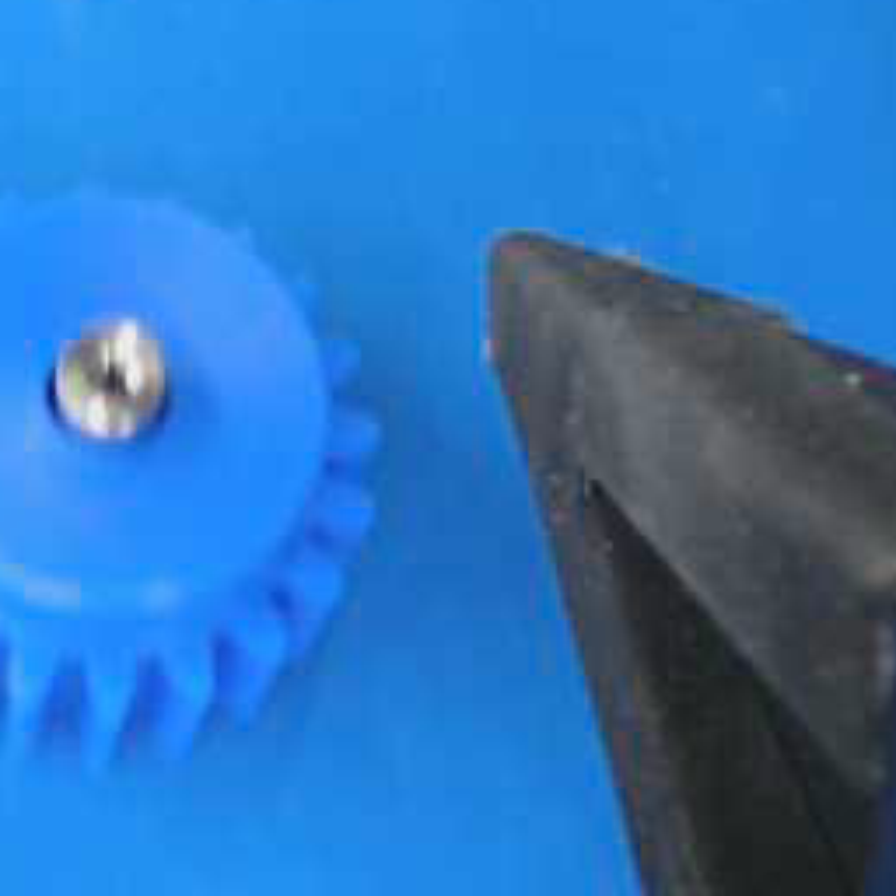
For a two-finger grasp, how wide is the shaft seen at x=110, y=376?
Answer:
0.012 m.
Give me the range from the camera to the shaft seen at x=110, y=376.
Answer:
0.242 m.
